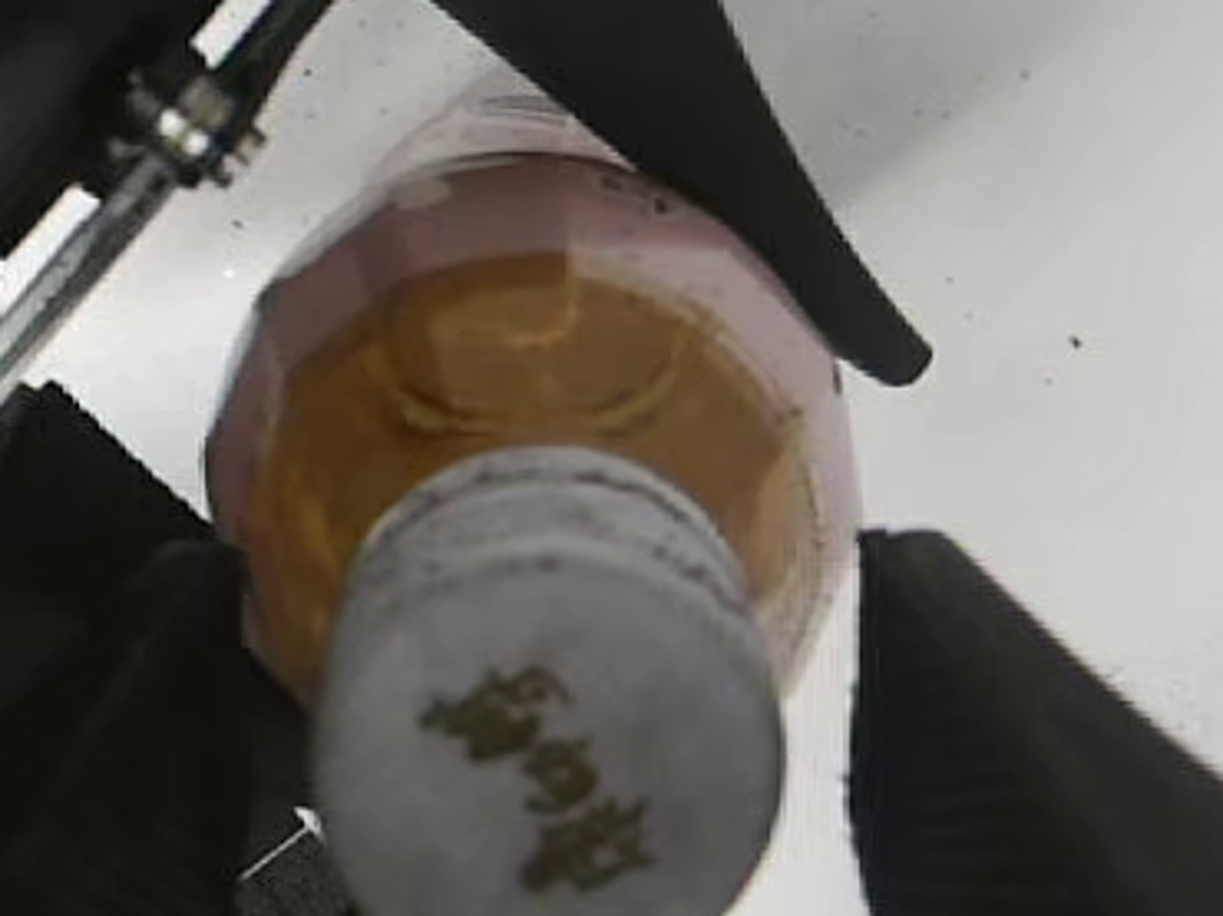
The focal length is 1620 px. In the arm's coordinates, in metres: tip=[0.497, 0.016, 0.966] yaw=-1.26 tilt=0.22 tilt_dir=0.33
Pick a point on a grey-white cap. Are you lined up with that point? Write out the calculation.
Grey-white cap: pixel (550, 762)
Where the gripper would land: (557, 663)
Gap right in the image ≈ -0.001 m
Gap up in the image ≈ 0.003 m
Image right, in the arm's axes = (cos(yaw), sin(yaw)) = (cos(-1.26), sin(-1.26)) = (0.306, -0.952)
Image up, in the arm's axes = (-sin(yaw), cos(yaw)) = (0.952, 0.306)
Move = gap right × image right + gap up × image up = -0.001 × (0.306, -0.952) + 0.003 × (0.952, 0.306) = (0.003, 0.002) m
New position = tip + move = (0.497, 0.016) + (0.003, 0.002) = (0.500, 0.018) m
Length of the move = √(0.003² + 0.002²) = 0.004 m
Lined up (within 0.02 m)? 0.004 < 0.02, so yes
